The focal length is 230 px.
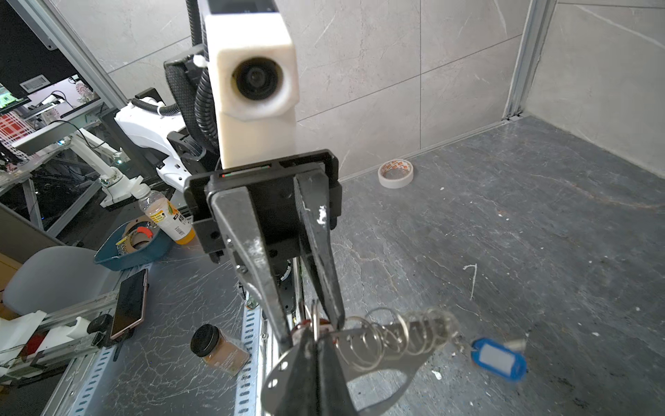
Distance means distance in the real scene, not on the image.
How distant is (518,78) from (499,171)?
0.310 m

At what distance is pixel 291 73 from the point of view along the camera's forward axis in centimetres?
9.9

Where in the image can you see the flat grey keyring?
[382,339]

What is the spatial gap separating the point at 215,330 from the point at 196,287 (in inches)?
10.09

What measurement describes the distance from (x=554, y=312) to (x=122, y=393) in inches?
30.57

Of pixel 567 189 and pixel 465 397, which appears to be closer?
pixel 465 397

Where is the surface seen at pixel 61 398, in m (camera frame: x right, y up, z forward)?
(-0.549, -0.384, 0.499)

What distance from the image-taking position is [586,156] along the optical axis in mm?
505

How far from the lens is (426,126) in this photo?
0.723m

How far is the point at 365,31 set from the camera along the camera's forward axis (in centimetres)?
55.5

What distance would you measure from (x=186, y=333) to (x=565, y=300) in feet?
2.267

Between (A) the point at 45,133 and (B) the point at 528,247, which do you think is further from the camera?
(A) the point at 45,133

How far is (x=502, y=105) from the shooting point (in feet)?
2.345

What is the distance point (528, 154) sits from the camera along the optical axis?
1.830 ft

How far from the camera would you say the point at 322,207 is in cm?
13.5

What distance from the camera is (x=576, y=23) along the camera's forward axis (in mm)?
519

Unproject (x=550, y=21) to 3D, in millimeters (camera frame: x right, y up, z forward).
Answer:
(564, 422, 565)
